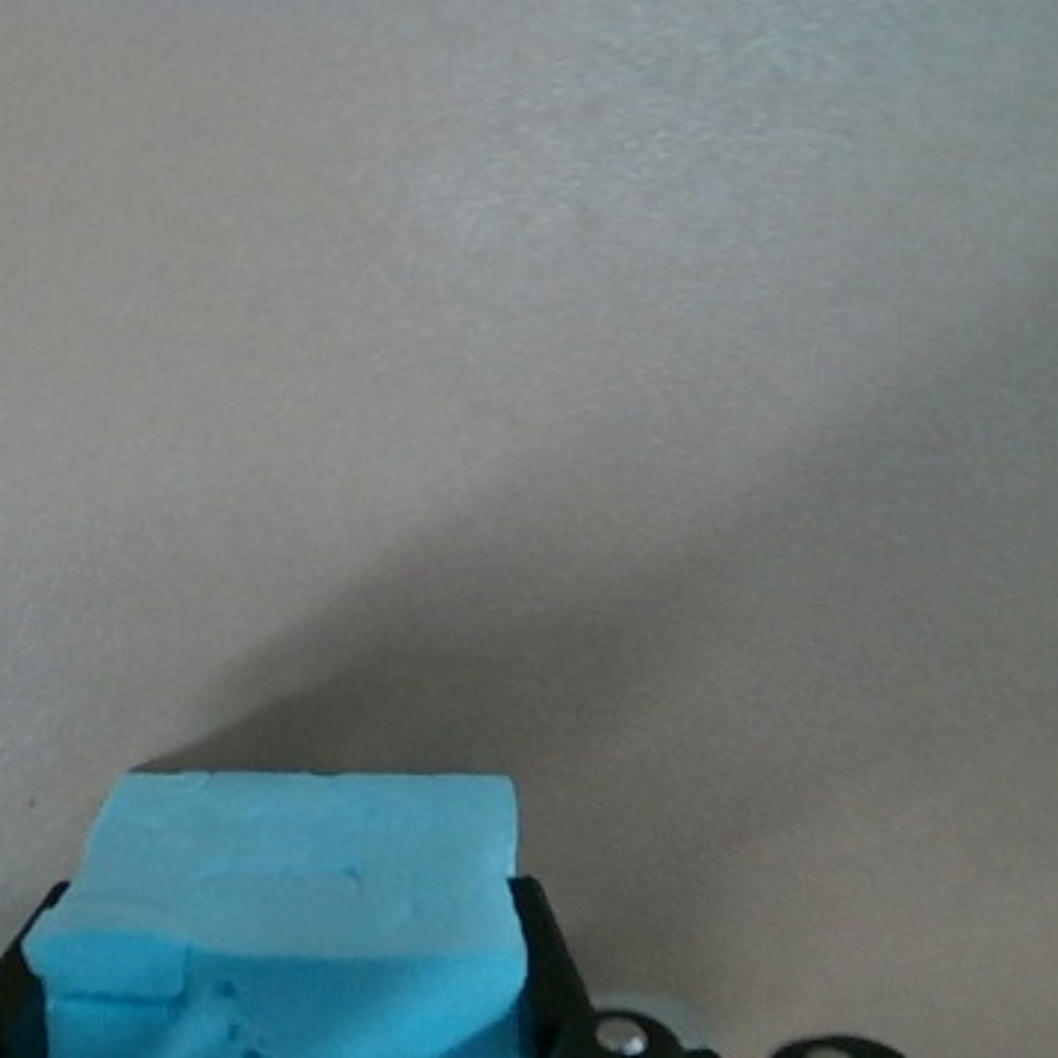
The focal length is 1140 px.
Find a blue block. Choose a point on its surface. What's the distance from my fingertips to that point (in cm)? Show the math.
Where the fingertips would meet: pixel (297, 923), depth ≈ 16.4 cm
Blue block: pixel (284, 962), depth ≈ 12.4 cm
Forward = object depth − fingertip depth = 12.4 − 16.4 = -4.0 cm
Right of the fingertips ≈ 0.1 cm
Down from the fingertips ≈ -1.0 cm
Straight-line distance = √(forward² + right² + down²) = √((-4.0)² + 0.1² + (-1.0)²) = 4.1 cm
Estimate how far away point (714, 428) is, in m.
0.172
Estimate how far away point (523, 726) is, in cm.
17.8
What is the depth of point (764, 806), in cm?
17.8
